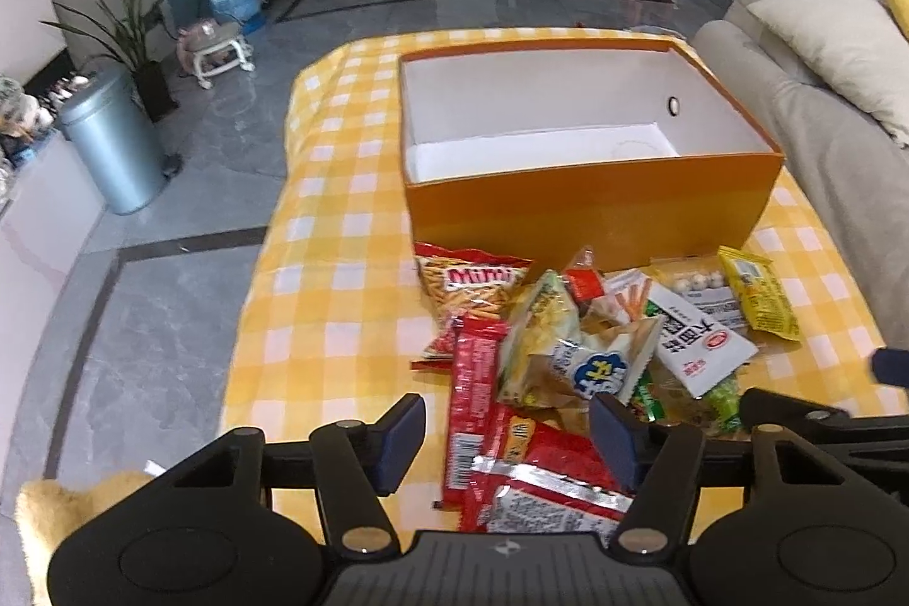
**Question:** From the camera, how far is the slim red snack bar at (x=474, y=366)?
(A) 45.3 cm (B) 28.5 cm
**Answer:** (B)

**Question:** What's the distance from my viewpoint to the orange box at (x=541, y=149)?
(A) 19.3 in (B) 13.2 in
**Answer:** (A)

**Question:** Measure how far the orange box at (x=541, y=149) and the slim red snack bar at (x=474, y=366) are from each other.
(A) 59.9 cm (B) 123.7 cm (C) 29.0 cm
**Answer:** (C)

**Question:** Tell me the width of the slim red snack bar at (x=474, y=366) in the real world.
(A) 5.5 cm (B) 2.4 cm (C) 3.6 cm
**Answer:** (B)

